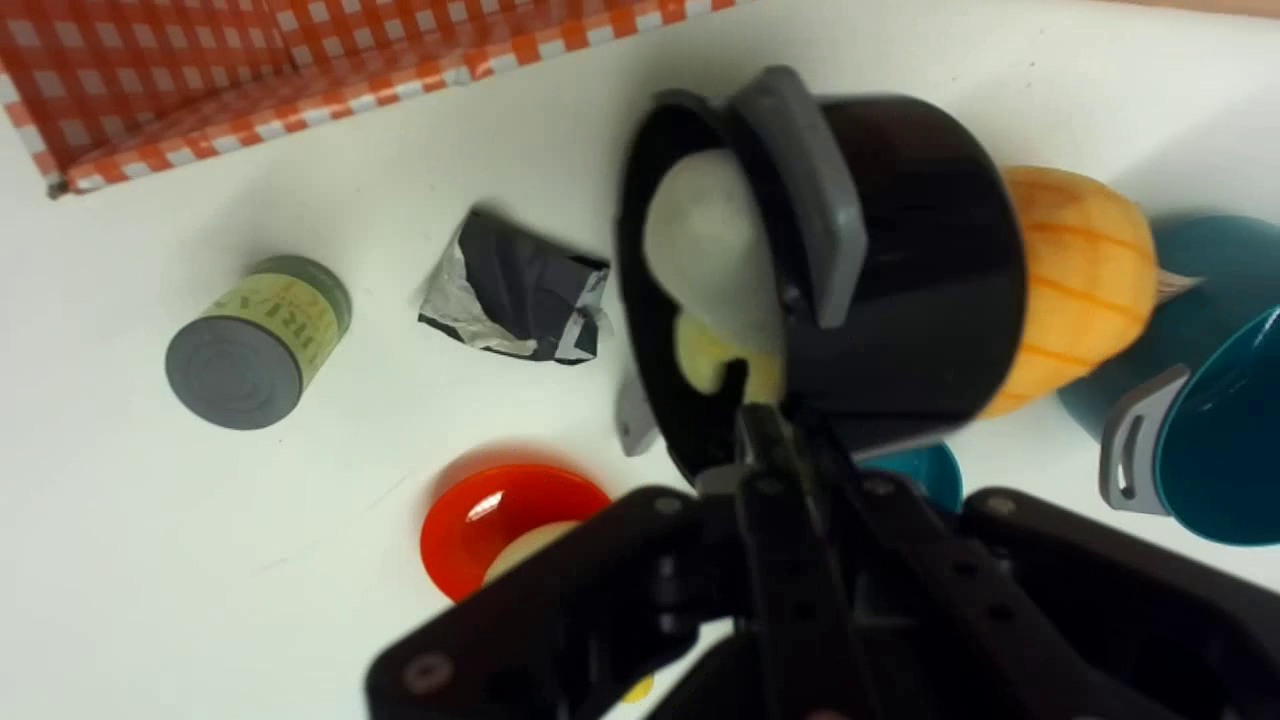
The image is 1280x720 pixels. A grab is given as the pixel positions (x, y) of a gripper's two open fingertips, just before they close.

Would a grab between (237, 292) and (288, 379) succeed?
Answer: No

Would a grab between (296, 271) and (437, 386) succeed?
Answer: No

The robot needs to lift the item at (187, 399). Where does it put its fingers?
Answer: [[189, 277], [343, 389]]

